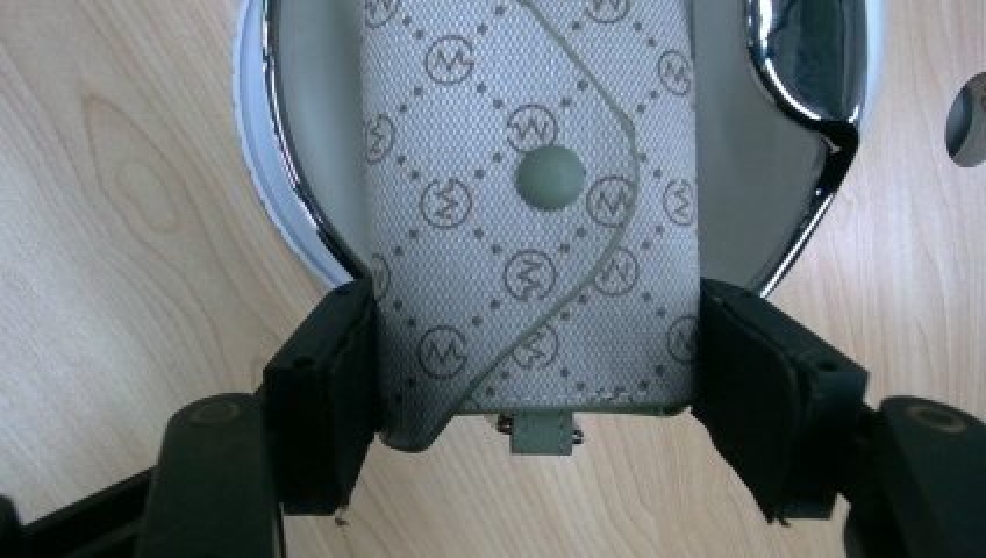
The true width of the round snap button is 11 mm.
The range from the camera to the round snap button is 80 mm.
The estimated distance from the round snap button located at (549, 177) to the round white dish located at (296, 175) is 60 mm.
Between the wooden table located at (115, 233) and the small grey pouch, the one lying at greater depth is the wooden table.
